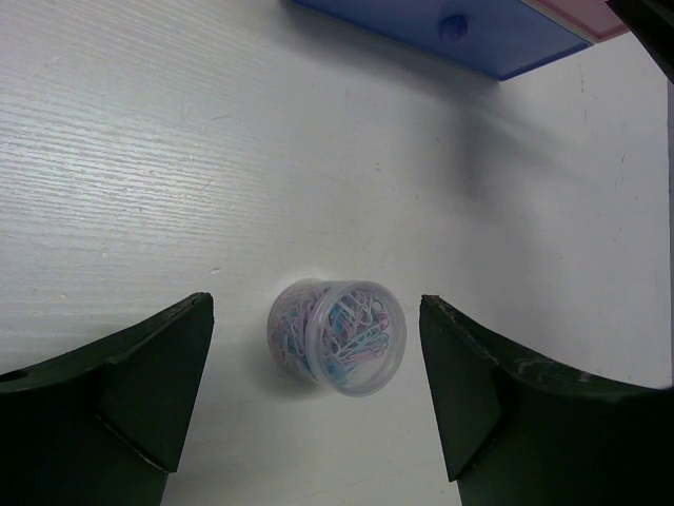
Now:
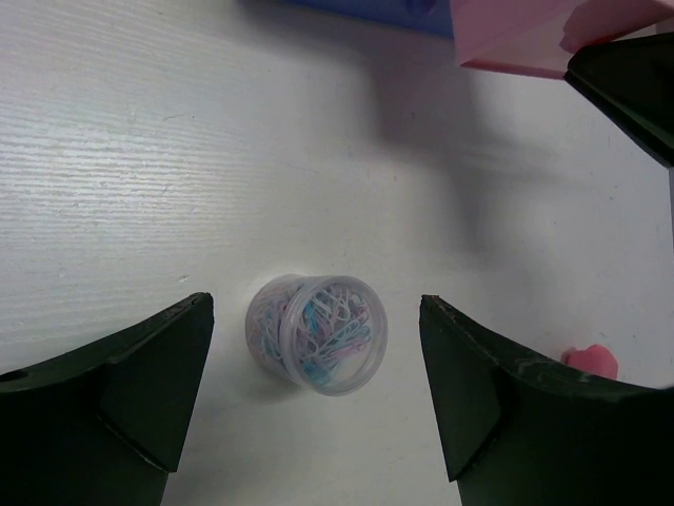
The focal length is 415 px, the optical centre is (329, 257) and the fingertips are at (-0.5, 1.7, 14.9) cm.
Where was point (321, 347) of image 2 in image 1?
[342, 348]
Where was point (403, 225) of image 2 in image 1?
[422, 241]
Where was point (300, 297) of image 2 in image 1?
[328, 299]
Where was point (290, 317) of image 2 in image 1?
[318, 317]
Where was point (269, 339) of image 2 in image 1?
[293, 337]
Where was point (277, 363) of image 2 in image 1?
[299, 360]
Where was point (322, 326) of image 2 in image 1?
[346, 328]
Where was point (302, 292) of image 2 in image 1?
[330, 294]
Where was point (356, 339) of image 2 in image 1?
[374, 345]
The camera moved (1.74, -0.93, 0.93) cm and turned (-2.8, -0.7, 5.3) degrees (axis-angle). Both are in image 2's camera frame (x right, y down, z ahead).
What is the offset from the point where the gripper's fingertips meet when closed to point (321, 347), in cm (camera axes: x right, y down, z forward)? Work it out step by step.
Match in image 1: (342, 348)
Lens distortion: small
Without the rotation = (342, 348) rotated by (2.8, 0.7, -5.3) degrees = (354, 325)
Shift in x = 354 - 321 = 33 px
Pixels from centre = 354 - 329 = 25 px
Depth = (focal length * move right - pixels from centre * move ahead) / shift = (415 * 1.74 - 25 * 0.93) / 33 = (722.1 - 23.25) / 33 = 698.85 / 33 = 21.2 cm
Right of the camera = (x - centre x) * depth / focal length = (321 - 329) * 21.2 / 415 = -0.4 cm
Down from the camera = (y - centre y) * depth / focal length = (347 - 257) * 21.2 / 415 = 4.6 cm
From the fingertips = (right, down, depth) - fingertips = (-0.4, 4.6, 21.2) - (-0.5, 1.7, 14.9) = (0.1, 2.9, 6.3) cm
Would closing now pinch that exact spot? no
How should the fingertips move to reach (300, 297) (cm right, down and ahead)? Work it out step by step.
Match in image 1: (328, 299)
Lens distortion: small
Without the rotation = (328, 299) rotated by (2.8, 0.7, -5.3) degrees = (336, 278)
Shift in x = 336 - 300 = 36 px
Pixels from centre = 336 - 329 = 7 px
Depth = (focal length * move right - pixels from centre * move ahead) / shift = (415 * 1.74 - 7 * 0.93) / 36 = (722.1 - 6.51) / 36 = 715.59 / 36 = 19.9 cm
Right of the camera = (x - centre x) * depth / focal length = (300 - 329) * 19.9 / 415 = -1.4 cm
Down from the camera = (y - centre y) * depth / focal length = (297 - 257) * 19.9 / 415 = 1.9 cm
From the fingertips = (right, down, depth) - fingertips = (-1.4, 1.9, 19.9) - (-0.5, 1.7, 14.9) = (-0.9, 0.2, 5.0) cm
Would closing now pinch that exact spot? no
